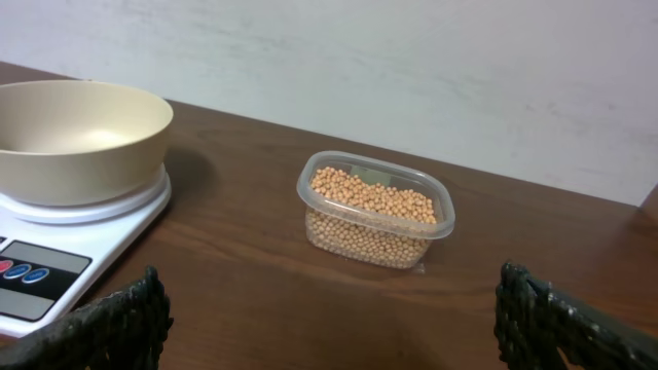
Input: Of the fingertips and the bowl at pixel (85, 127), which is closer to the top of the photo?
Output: the bowl at pixel (85, 127)
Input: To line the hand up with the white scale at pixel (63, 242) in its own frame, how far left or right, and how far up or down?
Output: 218 mm to the left and 87 mm down
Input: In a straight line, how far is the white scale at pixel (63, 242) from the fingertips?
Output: 282 mm
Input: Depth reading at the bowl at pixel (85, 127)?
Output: 361 mm
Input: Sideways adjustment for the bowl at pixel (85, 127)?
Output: 264 mm to the left
